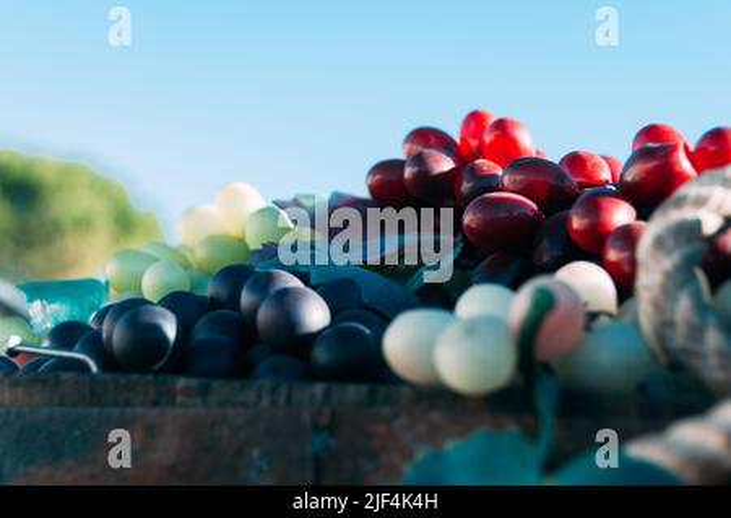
Question: The pale white grape at (608, 361) from the red grape at (501, 221), distance in cm?
Answer: 12

Question: How wide do my fingers need to spread to hold the red grape at (501, 221) in cm?
Answer: 2

Question: Let's figure out how wide the pale white grape at (608, 361) is. (in cm)
Answer: 2

Question: The dark purple grape at (291, 320): how wide in cm?
Answer: 2

